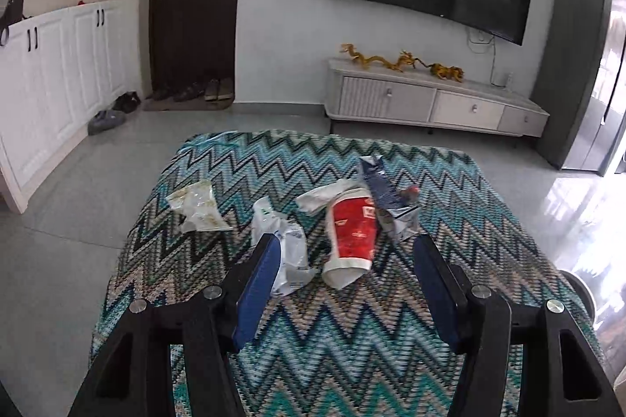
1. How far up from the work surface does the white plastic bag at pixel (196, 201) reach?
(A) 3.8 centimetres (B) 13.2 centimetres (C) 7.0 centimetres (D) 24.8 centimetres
(A)
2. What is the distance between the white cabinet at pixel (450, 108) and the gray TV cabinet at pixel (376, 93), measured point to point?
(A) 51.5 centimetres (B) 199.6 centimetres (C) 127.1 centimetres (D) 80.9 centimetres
(A)
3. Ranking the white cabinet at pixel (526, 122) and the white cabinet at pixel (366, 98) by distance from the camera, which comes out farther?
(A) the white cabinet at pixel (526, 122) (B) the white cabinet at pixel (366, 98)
(A)
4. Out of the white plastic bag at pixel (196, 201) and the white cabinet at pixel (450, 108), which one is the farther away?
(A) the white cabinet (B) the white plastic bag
(A)
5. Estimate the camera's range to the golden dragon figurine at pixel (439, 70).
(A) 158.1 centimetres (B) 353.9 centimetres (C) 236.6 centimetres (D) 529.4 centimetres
(A)
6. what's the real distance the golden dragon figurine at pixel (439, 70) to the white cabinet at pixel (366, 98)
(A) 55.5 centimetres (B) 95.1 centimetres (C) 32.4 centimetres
(A)
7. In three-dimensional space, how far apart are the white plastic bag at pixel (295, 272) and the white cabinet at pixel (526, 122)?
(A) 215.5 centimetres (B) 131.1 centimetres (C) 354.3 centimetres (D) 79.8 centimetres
(A)
